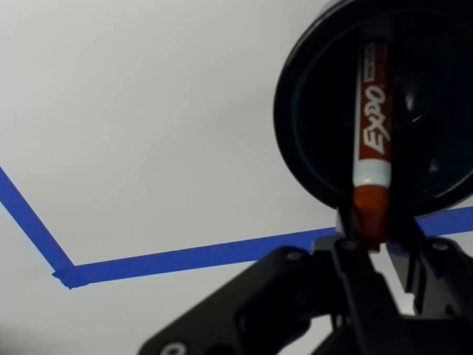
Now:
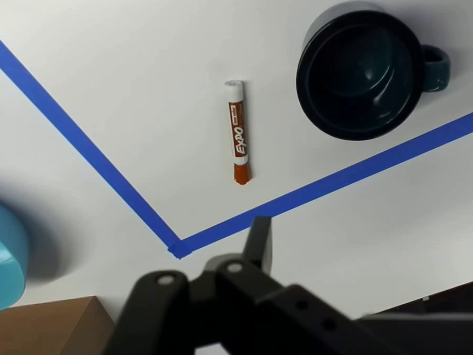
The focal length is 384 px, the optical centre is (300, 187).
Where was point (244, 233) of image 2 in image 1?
[166, 278]
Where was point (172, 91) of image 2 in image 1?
[84, 53]
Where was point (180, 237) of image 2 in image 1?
[74, 262]
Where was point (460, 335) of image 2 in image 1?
on the gripper
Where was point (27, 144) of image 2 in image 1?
out of view
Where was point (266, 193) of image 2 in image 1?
[207, 233]
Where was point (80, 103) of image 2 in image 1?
out of view
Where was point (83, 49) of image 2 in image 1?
out of view
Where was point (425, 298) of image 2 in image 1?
out of view
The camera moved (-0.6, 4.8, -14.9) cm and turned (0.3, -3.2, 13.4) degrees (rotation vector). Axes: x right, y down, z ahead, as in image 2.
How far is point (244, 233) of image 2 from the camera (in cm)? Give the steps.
Match in image 1: (166, 278)
Lens distortion: small
Corrected for the turn = (166, 278) rotated by (-0.3, 3.2, -13.4) degrees = (214, 304)
Shift in y = 304 − 233 = 71 px
Pixels from centre = 304 − 187 = 117 px
Depth = (focal length × move down − pixels from centre × move ahead) ÷ shift = (384 × 4.8 − 117 × (-14.9)) ÷ 71 = (1843.2 − (-1743.3)) ÷ 71 = 3586.5 ÷ 71 = 50.5 cm
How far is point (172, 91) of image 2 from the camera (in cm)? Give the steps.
Match in image 1: (84, 53)
Lens distortion: small
Corrected for the turn = (84, 53) rotated by (-0.3, 3.2, -13.4) degrees = (88, 109)
Shift in x = 88 − 172 = -84 px
Pixels from centre = 88 − 300 = -212 px
Depth = (focal length × move right − pixels from centre × move ahead) ÷ shift = (384 × (-0.6) − (-212) × (-14.9)) ÷ (-84) = (-230.4 − 3158.8) ÷ (-84) = -3389.2 ÷ (-84) = 40.3 cm
